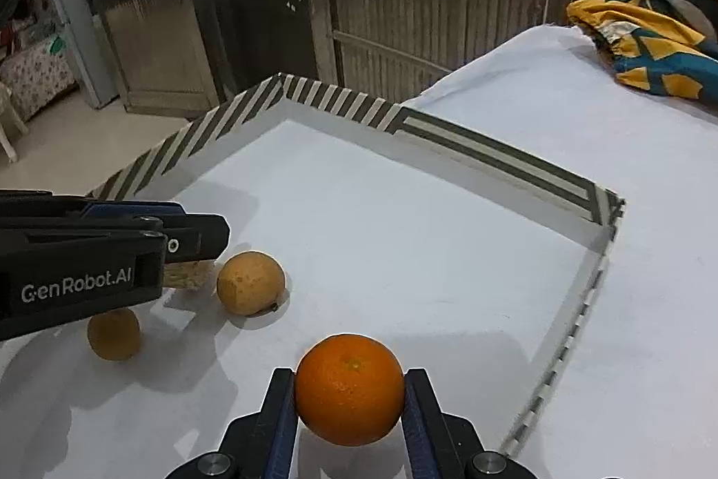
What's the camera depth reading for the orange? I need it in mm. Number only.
106
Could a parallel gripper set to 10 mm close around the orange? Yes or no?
no
